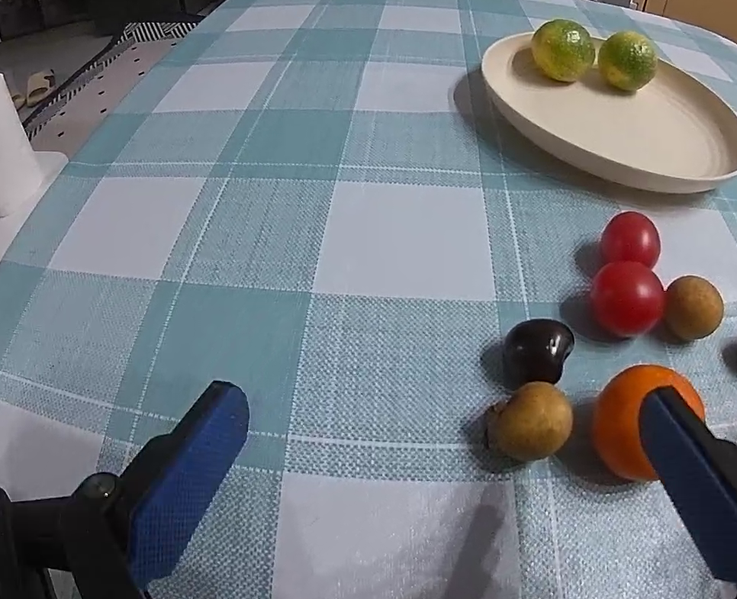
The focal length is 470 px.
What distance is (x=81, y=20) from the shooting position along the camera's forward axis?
1.880 m

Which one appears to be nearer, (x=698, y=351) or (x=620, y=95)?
(x=698, y=351)

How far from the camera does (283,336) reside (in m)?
0.190

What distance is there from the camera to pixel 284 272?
8.23 inches

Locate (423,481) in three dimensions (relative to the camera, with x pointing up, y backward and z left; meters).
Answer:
(-0.063, -0.152, -0.017)

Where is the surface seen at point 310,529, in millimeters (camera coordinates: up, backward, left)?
(-76, -142, 21)

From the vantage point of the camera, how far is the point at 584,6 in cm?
45.5

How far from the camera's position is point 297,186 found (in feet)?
0.803

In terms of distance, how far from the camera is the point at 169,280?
0.684 feet

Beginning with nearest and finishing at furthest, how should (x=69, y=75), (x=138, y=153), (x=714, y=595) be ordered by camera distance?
1. (x=714, y=595)
2. (x=138, y=153)
3. (x=69, y=75)

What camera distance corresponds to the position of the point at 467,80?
31.7cm

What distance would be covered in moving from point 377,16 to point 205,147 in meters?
0.250

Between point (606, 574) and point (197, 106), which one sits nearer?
point (606, 574)

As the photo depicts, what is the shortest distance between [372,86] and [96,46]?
2184 mm

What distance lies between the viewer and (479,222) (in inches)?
8.89

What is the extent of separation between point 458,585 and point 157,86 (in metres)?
0.384

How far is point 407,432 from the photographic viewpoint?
0.164 m

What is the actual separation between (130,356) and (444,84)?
271 mm

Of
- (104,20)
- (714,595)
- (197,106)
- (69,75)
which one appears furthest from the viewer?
(104,20)

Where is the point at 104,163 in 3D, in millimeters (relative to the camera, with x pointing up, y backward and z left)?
(83, -268, 179)

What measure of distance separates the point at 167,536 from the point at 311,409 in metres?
0.096

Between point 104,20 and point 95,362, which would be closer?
point 95,362

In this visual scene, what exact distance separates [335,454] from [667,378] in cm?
11.8
